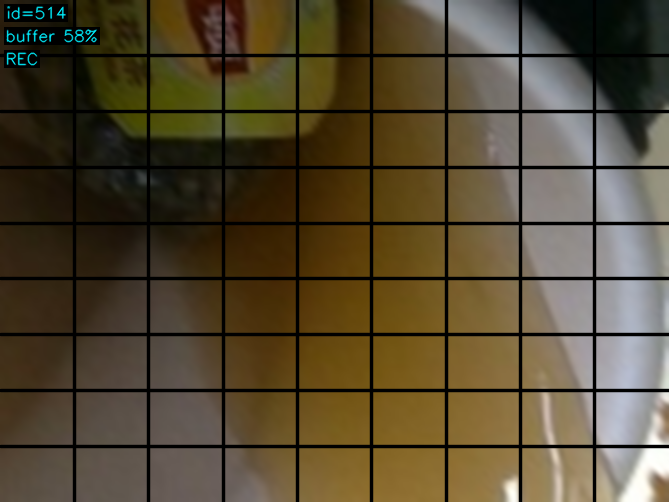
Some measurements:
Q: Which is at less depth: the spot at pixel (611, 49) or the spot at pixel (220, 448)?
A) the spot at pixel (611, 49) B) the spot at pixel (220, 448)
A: A
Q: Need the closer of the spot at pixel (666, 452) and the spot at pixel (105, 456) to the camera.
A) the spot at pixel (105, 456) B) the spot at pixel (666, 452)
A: A
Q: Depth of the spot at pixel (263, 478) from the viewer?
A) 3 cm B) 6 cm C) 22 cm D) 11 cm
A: D
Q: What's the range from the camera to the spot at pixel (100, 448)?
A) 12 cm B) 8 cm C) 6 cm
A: A
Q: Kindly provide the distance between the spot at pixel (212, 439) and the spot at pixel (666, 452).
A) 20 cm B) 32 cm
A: A
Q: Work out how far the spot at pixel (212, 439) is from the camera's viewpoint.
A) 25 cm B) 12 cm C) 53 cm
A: B
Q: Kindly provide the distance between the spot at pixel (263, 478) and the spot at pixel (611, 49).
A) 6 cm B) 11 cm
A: A
